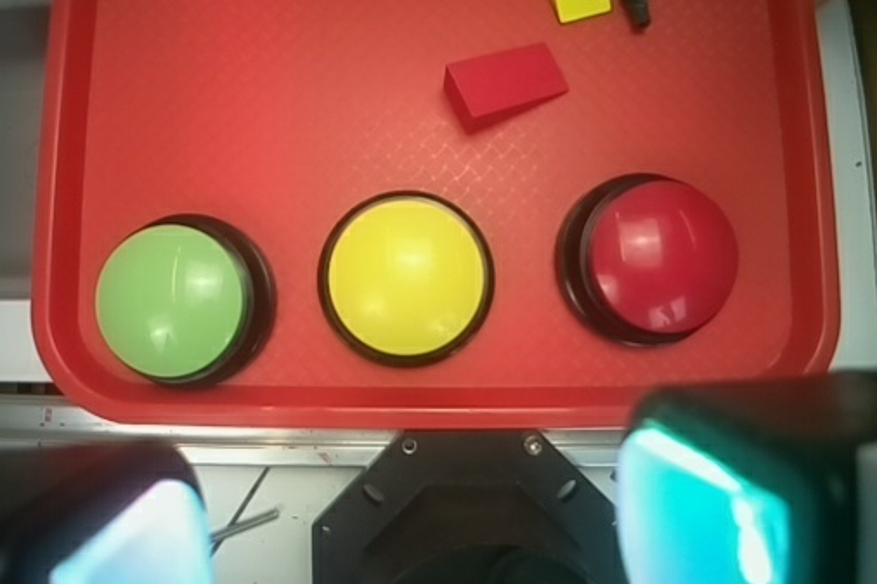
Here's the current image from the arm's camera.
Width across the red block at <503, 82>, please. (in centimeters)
3.3 centimeters.

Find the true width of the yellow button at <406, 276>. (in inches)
3.1 inches.

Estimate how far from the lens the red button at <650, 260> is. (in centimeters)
25.6 centimeters.

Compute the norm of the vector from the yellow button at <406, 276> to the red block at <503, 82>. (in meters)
0.110 meters.

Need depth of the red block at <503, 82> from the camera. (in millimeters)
282 millimeters.

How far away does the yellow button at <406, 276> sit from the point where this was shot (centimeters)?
25.6 centimeters.

